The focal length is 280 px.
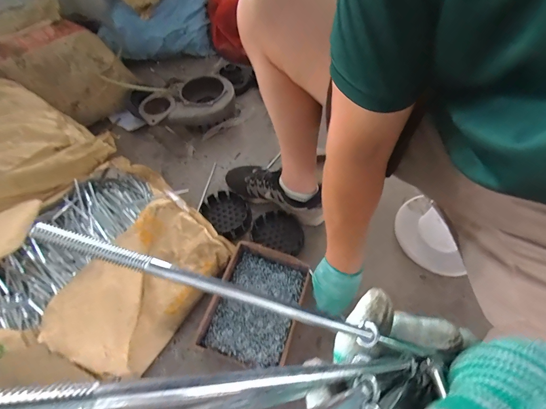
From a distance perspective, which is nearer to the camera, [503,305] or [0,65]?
[503,305]

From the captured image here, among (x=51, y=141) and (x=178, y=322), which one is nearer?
(x=178, y=322)

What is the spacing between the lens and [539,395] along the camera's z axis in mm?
96

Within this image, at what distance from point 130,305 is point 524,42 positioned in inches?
26.45

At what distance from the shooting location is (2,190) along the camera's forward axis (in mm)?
615

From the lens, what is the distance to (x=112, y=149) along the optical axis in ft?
2.583

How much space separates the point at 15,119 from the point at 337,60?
0.753m

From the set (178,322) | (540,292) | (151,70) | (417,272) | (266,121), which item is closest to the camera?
(540,292)

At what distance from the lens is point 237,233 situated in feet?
2.363

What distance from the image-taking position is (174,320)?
1.886 feet

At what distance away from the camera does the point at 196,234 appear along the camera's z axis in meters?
0.658

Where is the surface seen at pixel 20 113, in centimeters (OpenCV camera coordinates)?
(-60.1, -21.7, 66.7)

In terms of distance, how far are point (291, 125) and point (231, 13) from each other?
2.565 feet

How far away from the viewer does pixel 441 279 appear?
653 mm

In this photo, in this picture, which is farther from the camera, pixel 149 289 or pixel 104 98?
pixel 104 98

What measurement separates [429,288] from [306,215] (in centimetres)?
32.6

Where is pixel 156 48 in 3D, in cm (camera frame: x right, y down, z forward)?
(-42.0, -56.2, 101.4)

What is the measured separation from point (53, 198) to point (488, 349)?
0.844 m

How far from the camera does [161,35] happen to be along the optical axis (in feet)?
3.293

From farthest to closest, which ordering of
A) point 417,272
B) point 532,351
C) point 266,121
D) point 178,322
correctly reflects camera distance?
point 266,121 > point 417,272 > point 178,322 > point 532,351

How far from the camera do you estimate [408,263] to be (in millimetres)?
682

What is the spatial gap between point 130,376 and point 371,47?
657 mm

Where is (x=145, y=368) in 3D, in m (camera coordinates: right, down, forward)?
(-0.253, 0.325, 0.555)
